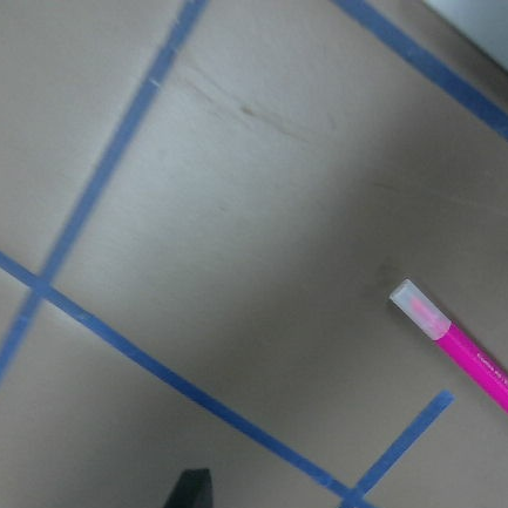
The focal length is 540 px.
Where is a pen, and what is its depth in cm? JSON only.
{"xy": [478, 377], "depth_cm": 31.8}
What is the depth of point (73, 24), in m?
0.29
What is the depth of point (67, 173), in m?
0.32
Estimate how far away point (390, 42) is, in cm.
27.6
